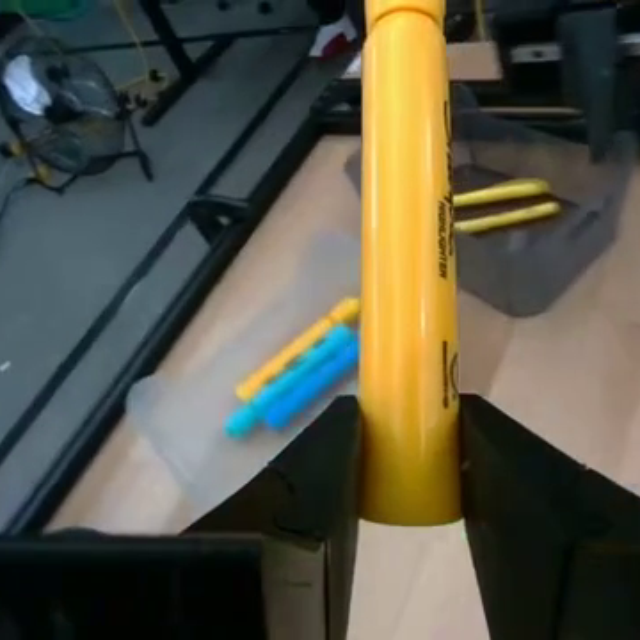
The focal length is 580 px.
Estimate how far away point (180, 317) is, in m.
0.53
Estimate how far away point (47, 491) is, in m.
0.45
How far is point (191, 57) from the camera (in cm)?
303.0
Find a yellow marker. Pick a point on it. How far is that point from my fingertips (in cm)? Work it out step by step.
Where the fingertips would meet: pixel (404, 425), depth ≈ 11.0 cm
Yellow marker: pixel (409, 267), depth ≈ 10.8 cm
Ahead = object depth − fingertip depth = 10.8 − 11.0 = -0.2 cm
Right of the fingertips ≈ 0.1 cm
Down from the fingertips ≈ -3.0 cm
Total distance = √(ahead² + right² + down²) = √((-0.2)² + 0.1² + (-3.0)²) = 3.0 cm
